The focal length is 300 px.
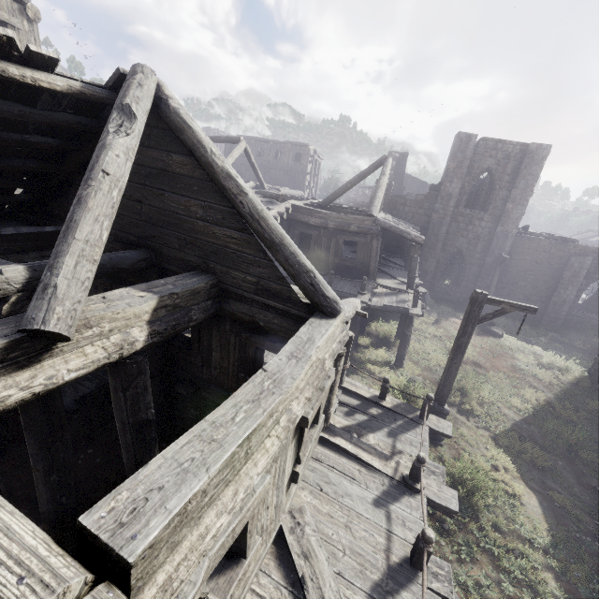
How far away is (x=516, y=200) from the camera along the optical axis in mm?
21469

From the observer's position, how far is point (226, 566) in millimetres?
3412

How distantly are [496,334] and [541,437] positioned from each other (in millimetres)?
7744

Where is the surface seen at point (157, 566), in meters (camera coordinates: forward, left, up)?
(1.80, 0.85, -1.60)

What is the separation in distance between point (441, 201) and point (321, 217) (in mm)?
12654

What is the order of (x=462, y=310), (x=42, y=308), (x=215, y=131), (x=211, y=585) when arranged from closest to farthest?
(x=42, y=308), (x=211, y=585), (x=462, y=310), (x=215, y=131)

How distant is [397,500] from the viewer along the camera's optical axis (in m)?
5.61

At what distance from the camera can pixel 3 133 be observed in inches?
199

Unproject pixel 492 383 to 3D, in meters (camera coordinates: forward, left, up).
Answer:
(13.52, -8.72, -3.78)

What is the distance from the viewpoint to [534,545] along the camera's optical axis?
668 centimetres

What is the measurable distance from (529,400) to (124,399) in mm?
14971

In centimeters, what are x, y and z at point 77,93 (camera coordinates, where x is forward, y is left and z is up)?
(479, 355, 330)

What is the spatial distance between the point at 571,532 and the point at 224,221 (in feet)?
35.5

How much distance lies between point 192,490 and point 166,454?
13.5 inches

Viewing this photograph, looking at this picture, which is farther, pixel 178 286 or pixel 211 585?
pixel 178 286

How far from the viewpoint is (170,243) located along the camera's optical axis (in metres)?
6.07

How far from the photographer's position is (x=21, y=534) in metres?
1.49

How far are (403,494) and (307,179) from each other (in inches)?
1341

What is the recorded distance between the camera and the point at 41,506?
5688mm

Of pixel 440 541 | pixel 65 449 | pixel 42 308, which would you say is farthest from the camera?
pixel 440 541

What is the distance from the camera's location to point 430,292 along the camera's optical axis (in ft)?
82.2

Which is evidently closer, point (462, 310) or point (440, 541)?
point (440, 541)

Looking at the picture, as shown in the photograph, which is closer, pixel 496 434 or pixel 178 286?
pixel 178 286
